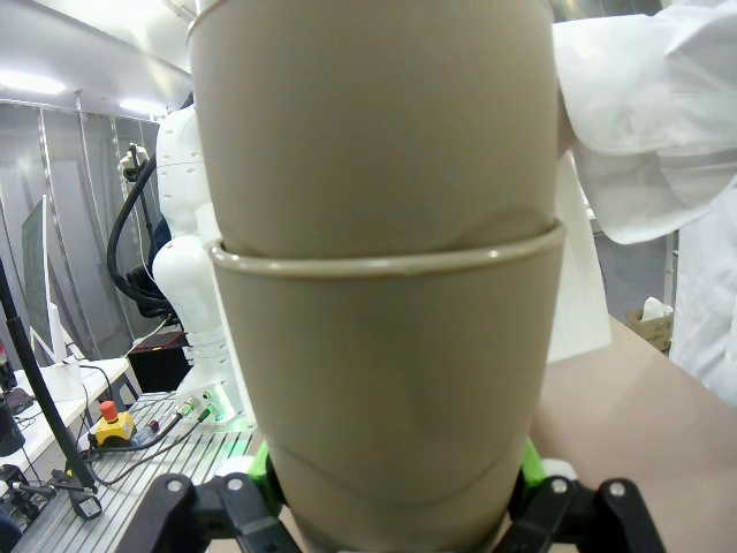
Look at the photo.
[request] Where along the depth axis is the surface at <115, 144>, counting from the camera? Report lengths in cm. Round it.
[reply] 385 centimetres.
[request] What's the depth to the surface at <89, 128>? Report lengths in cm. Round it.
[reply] Roughly 332 centimetres.
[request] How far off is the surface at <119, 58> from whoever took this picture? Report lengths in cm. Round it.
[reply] It's about 269 centimetres away.
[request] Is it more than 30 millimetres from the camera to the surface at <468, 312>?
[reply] Yes
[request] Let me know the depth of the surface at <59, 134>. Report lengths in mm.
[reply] The camera is 2837 millimetres from the surface at <59, 134>.
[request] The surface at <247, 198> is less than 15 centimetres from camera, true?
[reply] Yes
